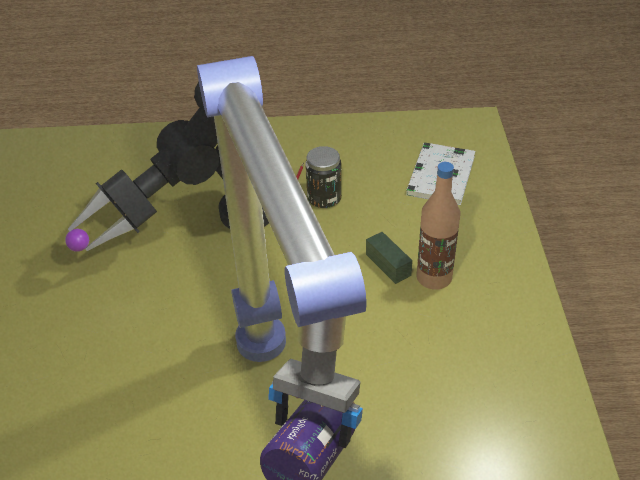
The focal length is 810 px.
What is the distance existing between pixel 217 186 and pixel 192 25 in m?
2.32

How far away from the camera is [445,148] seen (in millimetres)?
2002

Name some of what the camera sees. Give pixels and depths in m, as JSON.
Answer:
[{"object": "ball", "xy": [77, 240], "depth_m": 1.633}, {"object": "book", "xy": [428, 170], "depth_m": 1.944}]

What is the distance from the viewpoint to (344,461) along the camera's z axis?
1.41 meters

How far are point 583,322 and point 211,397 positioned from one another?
1524 mm

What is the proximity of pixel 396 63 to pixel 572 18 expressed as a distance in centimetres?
96.1

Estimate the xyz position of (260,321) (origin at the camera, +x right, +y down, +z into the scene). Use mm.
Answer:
(-111, 152, 1505)

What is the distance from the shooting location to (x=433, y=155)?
78.11 inches

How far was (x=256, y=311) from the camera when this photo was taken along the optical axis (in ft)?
4.88

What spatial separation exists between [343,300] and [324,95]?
107.42 inches

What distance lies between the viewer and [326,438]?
1.01 meters

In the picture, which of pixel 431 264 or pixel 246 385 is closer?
pixel 246 385

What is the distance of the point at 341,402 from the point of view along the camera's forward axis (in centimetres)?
98.1

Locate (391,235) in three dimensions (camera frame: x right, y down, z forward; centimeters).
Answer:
(16.0, -1.0, 181.2)

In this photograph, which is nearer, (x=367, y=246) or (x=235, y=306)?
(x=235, y=306)

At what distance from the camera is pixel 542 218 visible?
296.7 centimetres

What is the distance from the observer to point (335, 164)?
180.4 centimetres
